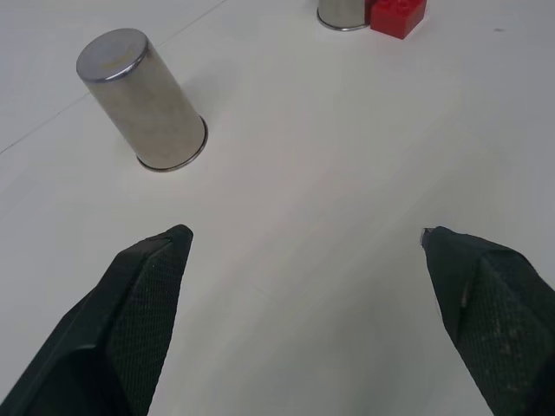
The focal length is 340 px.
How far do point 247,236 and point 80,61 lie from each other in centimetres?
14.2

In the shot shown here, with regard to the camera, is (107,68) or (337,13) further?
(337,13)

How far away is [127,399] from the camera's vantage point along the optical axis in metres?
0.06

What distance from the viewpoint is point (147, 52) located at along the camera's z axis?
0.635 ft

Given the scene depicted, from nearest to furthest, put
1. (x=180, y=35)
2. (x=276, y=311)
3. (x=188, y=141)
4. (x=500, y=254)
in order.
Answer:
(x=500, y=254), (x=276, y=311), (x=188, y=141), (x=180, y=35)

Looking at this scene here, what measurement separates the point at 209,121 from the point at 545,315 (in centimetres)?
24.4

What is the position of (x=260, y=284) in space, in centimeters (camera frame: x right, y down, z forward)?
(-0.9, 4.2, 19.0)

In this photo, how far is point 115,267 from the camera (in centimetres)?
7.1

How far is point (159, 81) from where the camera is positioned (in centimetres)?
20.4

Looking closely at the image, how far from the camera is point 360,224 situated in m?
0.20

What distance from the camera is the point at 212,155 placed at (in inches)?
9.78

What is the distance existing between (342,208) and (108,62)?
0.521 feet

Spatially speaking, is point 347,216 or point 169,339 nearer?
point 169,339

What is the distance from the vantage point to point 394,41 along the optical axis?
26.5cm

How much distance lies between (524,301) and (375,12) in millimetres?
264

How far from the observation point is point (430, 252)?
3.76 inches

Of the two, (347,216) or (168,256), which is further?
(347,216)

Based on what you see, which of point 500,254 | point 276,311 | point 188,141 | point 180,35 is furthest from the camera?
point 180,35

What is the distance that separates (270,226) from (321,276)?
0.04 meters

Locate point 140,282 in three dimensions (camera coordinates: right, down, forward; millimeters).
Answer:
(-27, 15, 67)

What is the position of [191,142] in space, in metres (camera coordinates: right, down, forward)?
(-0.061, -0.048, 0.243)

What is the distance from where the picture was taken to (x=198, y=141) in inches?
9.76

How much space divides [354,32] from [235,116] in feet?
0.40
